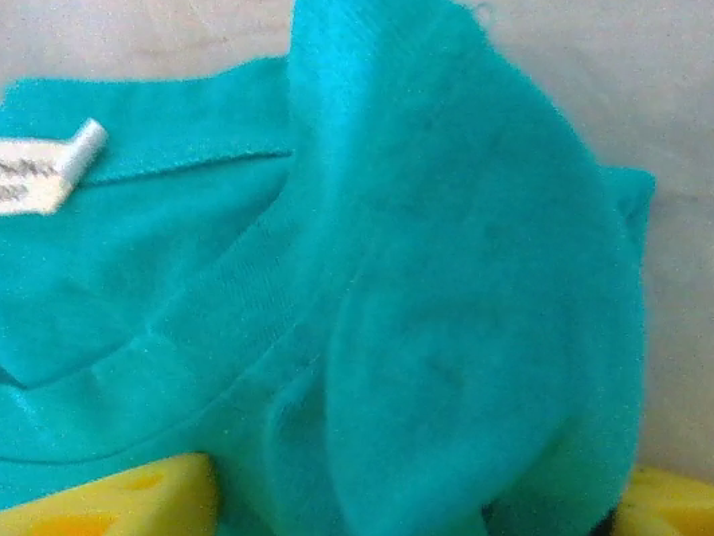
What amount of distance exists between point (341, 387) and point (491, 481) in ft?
0.075

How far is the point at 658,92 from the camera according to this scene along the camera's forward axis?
0.071 meters

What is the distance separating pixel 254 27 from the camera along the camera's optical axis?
0.112 m

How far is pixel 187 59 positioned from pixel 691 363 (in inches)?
4.76

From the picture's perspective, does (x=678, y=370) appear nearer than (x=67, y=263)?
Yes

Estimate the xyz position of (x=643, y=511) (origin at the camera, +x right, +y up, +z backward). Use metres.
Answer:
(0.037, -0.031, -0.065)

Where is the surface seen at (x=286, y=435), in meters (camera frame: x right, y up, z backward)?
(-0.010, -0.024, -0.076)

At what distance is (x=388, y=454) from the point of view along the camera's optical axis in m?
0.065

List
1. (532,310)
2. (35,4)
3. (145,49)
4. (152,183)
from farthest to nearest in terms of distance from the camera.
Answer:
(35,4) > (145,49) > (152,183) > (532,310)

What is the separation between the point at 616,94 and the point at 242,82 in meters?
0.063

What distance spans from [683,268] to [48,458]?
0.117 m

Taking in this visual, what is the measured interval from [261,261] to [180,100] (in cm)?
3.9

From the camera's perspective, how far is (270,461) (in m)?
0.077

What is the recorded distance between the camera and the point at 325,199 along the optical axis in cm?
7.8

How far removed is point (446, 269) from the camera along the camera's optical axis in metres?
0.066

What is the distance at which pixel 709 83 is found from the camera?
0.068 m

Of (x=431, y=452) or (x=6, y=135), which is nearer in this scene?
(x=431, y=452)

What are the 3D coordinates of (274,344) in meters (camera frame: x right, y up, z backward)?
(-0.013, -0.012, -0.084)

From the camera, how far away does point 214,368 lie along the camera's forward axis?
8.8cm

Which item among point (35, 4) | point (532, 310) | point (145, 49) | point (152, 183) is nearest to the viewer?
point (532, 310)

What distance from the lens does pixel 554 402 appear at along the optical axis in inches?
2.34

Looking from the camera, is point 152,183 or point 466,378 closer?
point 466,378

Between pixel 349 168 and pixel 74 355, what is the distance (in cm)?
6.6
